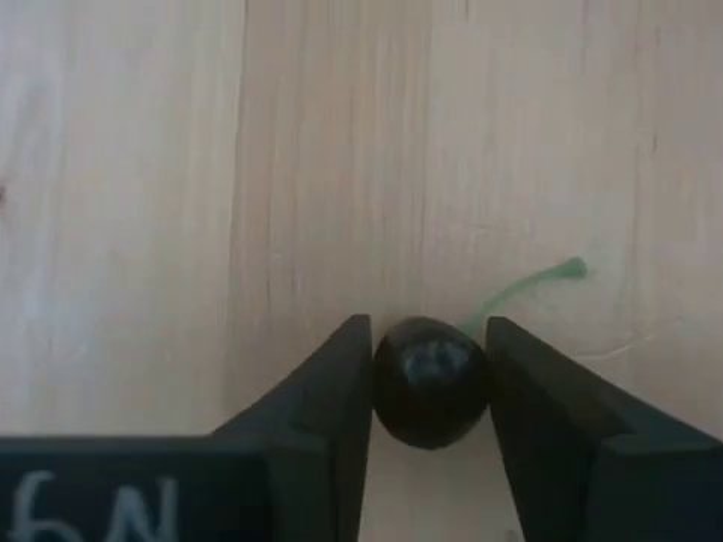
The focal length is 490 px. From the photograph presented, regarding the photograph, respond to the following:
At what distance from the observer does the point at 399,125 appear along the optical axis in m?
0.11

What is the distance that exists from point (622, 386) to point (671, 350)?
1.3cm

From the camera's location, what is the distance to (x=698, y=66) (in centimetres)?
10.5

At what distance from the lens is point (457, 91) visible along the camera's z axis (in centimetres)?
11.3

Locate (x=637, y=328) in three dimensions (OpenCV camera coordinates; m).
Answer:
(0.061, 0.013, 0.105)

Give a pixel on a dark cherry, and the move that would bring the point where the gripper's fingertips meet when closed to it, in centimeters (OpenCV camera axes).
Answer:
[428, 386], offset (-0.2, 0.3, -1.6)

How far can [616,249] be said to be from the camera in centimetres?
10.6

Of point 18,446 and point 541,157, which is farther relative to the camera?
point 541,157

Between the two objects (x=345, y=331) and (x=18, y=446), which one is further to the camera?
(x=345, y=331)

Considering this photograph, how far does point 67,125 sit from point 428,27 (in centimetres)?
9.4

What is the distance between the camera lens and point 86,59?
0.416ft

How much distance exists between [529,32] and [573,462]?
0.09m

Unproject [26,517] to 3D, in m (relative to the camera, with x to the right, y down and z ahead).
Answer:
(-0.025, 0.018, 0.037)

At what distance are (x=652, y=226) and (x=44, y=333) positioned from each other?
0.15m

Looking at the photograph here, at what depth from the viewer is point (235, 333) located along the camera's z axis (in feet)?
0.39

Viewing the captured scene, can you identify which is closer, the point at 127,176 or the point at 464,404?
the point at 464,404

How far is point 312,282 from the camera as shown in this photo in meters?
0.12

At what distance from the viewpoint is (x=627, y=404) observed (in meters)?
0.07
